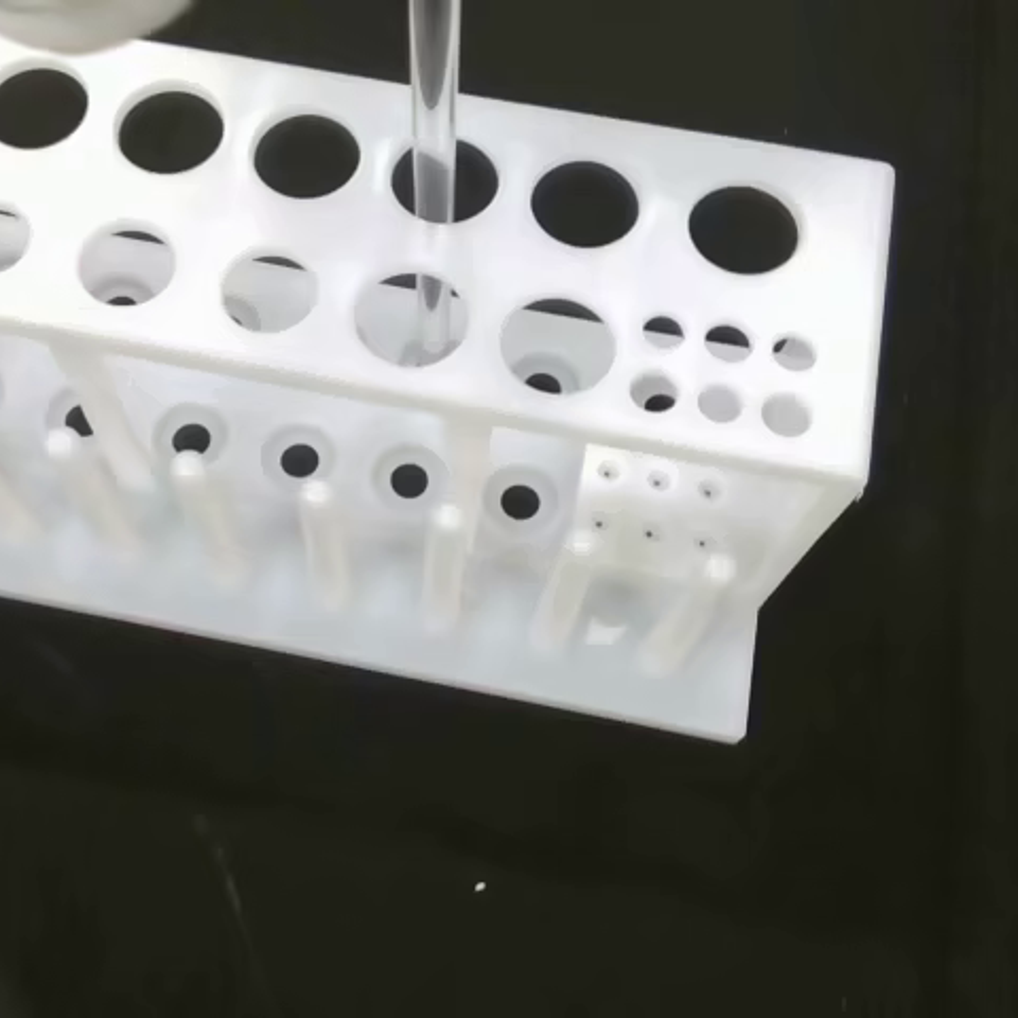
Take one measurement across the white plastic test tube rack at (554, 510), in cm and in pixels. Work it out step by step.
Actual span ≈ 13.1 cm
Edge pixels: (242, 641), (335, 78)
Apparent span = √((335 − 242)² + (641 − 78)²) = 571 px
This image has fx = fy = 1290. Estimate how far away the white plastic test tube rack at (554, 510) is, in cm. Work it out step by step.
Distance = focal length × actual span / apparent span = 1290 × 13.1 / 571 = 29.6 cm
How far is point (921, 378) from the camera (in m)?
0.343
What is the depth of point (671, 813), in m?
0.301
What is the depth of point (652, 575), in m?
0.307
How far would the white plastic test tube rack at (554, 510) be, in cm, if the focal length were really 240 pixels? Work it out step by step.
Distance = focal length × actual span / apparent span = 240 × 13.1 / 571 = 5.5 cm
